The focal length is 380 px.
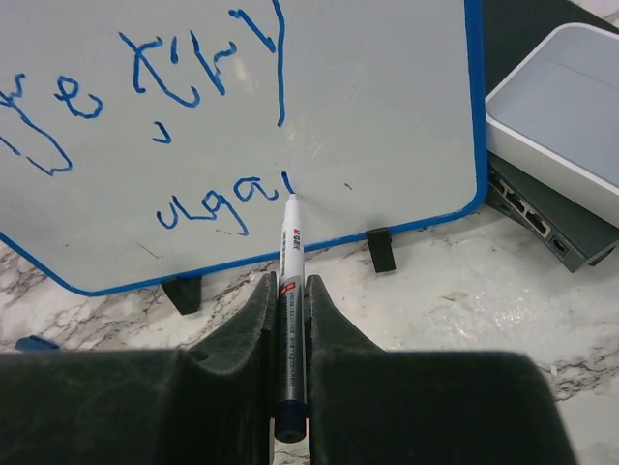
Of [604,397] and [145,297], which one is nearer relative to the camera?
[604,397]

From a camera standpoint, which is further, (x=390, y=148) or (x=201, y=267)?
(x=201, y=267)

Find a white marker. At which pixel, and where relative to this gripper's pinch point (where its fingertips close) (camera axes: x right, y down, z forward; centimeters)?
(290, 262), offset (-0.3, -0.9, 0.2)

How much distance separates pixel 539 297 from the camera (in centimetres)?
20.9

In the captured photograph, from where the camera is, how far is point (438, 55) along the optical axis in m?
0.15

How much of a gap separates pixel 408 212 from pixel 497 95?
73 millimetres

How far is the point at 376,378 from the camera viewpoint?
33 mm

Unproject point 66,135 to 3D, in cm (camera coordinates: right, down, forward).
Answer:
(-12.4, -5.0, 18.8)

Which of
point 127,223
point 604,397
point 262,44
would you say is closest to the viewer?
point 262,44

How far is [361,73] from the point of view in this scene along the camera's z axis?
160 millimetres

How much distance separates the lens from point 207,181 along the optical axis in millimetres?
206

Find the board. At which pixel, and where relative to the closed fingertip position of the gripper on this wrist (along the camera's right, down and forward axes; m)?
(387,116), offset (0.040, -0.074, 0.025)

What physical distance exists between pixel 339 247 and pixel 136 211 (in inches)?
5.09

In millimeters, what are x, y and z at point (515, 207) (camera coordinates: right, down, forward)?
(107, -14, 198)

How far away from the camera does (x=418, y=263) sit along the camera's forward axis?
23.7 cm

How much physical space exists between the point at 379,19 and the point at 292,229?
91 mm

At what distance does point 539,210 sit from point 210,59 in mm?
165

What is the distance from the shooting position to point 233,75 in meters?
0.16

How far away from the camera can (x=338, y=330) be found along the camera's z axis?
3.62 inches
